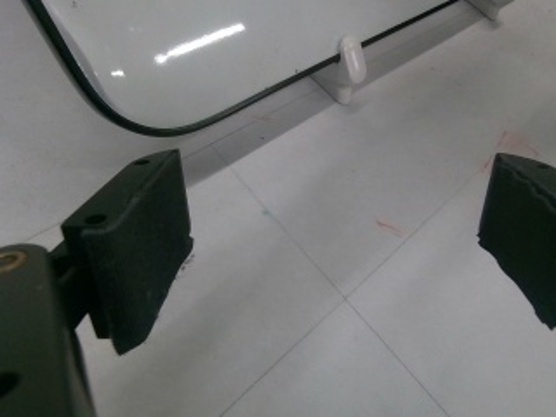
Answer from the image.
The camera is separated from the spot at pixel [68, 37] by 119 millimeters.
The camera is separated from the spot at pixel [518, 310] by 165 millimeters.
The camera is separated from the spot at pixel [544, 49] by 272 millimeters.
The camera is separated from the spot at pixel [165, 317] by 141 millimeters.
